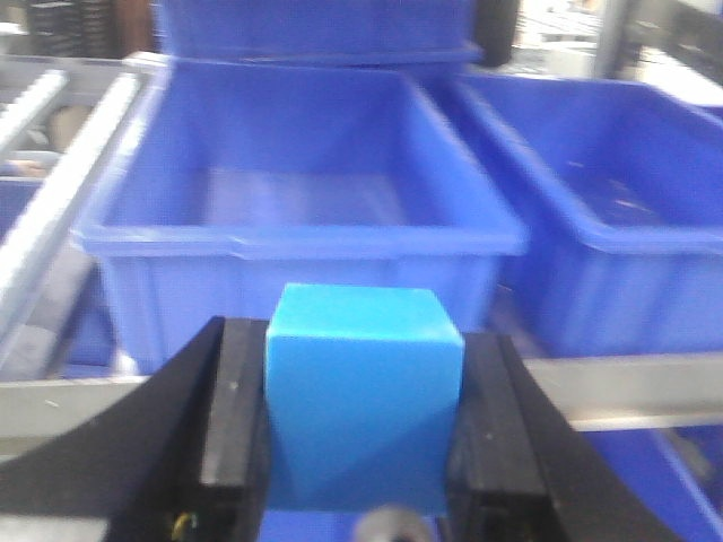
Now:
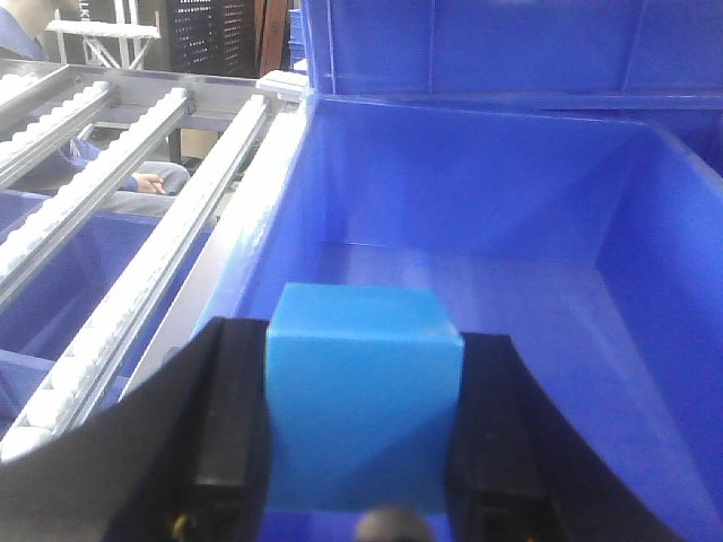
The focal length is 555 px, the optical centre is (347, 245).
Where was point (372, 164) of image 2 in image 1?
[222, 108]
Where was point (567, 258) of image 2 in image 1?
[366, 169]
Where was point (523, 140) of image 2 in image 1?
[324, 87]
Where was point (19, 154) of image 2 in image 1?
out of view
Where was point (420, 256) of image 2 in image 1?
[265, 175]
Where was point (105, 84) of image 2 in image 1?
out of view
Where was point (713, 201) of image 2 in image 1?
[422, 111]
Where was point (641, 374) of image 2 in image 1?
[401, 226]
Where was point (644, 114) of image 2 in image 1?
[399, 67]
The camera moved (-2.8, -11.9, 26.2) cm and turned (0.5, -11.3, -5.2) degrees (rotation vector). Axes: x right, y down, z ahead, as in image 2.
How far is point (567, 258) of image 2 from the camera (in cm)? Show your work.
In image 1: (366, 169)
Lens distortion: small
With the camera's turn undone = (366, 169) rotated by (-0.5, 11.3, 5.2) degrees = (484, 179)
Shift in x = 484 − 567 = -83 px
Pixels from centre = 484 − 347 = 137 px
Depth = (focal length × move right − pixels from centre × move ahead) / shift = (555 × (-2.8) − 137 × 26.2) / (-83) = (-1554 − 3589.4) / (-83) = -5143.4 / (-83) = 62.0 cm
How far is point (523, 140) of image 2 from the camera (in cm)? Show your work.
In image 1: (324, 87)
Lens distortion: small
With the camera's turn undone = (324, 87) rotated by (-0.5, 11.3, 5.2) degrees = (448, 94)
Shift in x = 448 − 523 = -75 px
Pixels from centre = 448 − 347 = 101 px
Depth = (focal length × move right − pixels from centre × move ahead) / shift = (555 × (-2.8) − 101 × 26.2) / (-75) = (-1554 − 2646.2) / (-75) = -4200.2 / (-75) = 56.0 cm
